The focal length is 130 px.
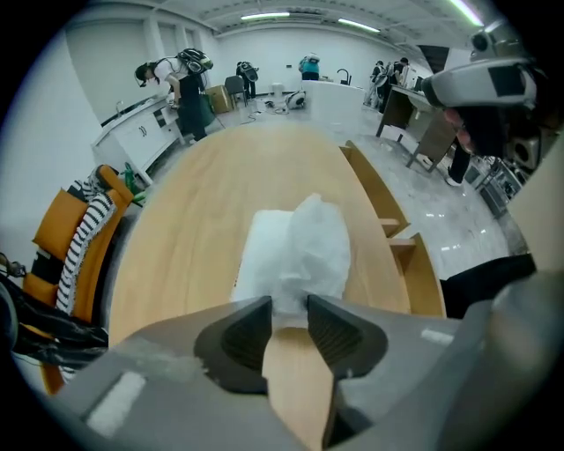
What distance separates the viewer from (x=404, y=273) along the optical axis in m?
0.264

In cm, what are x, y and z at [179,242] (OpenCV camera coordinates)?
(-17.7, 2.3, 18.4)

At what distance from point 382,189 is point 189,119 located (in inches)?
86.91

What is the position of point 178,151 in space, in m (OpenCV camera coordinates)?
(-1.526, -1.101, 1.409)

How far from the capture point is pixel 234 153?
12.25 inches

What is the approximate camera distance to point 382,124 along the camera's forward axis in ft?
4.135

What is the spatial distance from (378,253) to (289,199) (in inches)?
6.39

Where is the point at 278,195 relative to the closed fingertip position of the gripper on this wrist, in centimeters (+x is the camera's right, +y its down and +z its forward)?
(-2.2, -11.1, 11.6)

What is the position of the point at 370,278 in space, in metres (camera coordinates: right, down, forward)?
(0.110, 0.066, 0.153)

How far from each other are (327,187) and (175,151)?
7.568 ft

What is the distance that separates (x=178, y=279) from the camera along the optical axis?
0.507 feet

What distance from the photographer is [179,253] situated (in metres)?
0.175

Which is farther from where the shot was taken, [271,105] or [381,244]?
[271,105]

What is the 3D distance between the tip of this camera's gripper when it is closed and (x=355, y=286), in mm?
90

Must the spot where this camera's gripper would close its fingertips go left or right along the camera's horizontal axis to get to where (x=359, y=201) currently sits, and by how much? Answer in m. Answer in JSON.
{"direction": "right", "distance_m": 0.123}

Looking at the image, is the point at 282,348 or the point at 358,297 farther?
the point at 358,297

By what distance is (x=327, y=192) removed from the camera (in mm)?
229

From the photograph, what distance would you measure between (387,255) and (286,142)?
0.357 m

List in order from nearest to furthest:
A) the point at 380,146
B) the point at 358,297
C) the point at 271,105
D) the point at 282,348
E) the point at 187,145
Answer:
the point at 282,348 < the point at 358,297 < the point at 380,146 < the point at 187,145 < the point at 271,105

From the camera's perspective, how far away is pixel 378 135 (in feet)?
4.655

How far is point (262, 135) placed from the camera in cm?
36.5

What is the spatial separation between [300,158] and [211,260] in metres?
0.273

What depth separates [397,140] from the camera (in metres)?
1.457

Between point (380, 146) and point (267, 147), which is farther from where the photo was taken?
point (380, 146)

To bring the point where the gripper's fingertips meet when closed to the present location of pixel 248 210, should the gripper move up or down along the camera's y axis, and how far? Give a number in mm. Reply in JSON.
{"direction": "up", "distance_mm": 83}

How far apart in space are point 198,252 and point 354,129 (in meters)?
2.309

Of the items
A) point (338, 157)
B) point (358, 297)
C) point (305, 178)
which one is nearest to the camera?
point (358, 297)
